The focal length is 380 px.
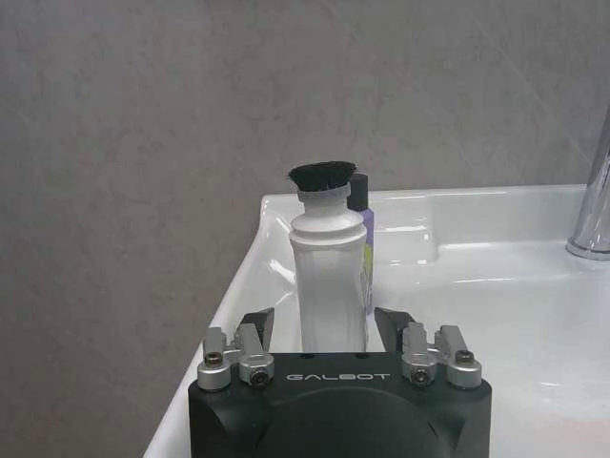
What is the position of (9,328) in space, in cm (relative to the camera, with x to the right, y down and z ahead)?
(-47.3, 15.0, 59.1)

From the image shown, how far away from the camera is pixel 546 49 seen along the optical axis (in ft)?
1.44

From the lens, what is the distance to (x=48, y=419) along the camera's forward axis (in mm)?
649

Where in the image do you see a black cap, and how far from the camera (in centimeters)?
(358, 193), 30.4 centimeters

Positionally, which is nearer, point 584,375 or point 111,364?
point 584,375

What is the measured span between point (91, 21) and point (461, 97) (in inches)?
18.02

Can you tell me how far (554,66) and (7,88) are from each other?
2.230 ft

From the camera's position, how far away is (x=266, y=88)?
0.46 m

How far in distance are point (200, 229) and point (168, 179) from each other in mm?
79

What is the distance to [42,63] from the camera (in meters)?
0.46

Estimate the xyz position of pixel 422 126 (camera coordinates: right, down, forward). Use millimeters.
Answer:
(146, -135, 470)

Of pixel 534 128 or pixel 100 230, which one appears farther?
pixel 100 230

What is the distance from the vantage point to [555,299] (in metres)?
0.40

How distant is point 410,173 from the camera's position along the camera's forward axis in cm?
48.9

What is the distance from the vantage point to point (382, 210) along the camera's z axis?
18.80 inches

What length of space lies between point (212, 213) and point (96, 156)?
169 mm

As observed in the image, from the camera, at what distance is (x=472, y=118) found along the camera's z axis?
465 mm

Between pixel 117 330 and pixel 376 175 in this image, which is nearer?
pixel 376 175
